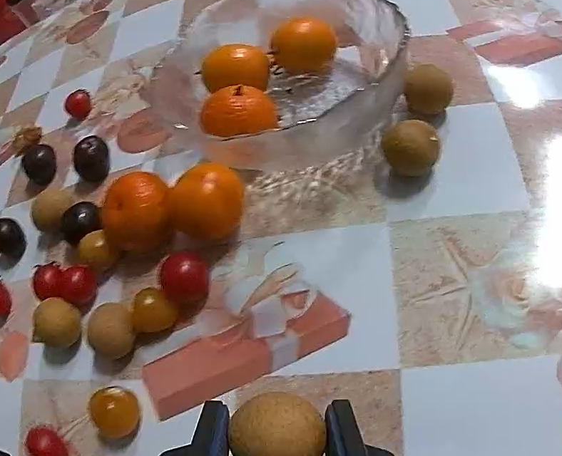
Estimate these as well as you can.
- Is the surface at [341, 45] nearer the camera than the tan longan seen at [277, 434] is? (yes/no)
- no
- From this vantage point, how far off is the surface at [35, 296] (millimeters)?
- 230 millimetres from the camera.
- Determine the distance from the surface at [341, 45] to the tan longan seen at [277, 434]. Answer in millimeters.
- 221 millimetres or so.
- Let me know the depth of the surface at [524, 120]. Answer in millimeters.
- I'd estimate 191 millimetres.
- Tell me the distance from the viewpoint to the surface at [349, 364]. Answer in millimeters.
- 161 millimetres from the camera.
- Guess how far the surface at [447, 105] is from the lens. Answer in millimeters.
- 197 millimetres or so.
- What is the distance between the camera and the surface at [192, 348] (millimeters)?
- About 183 millimetres.
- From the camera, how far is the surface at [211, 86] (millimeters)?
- Approximately 225 millimetres.
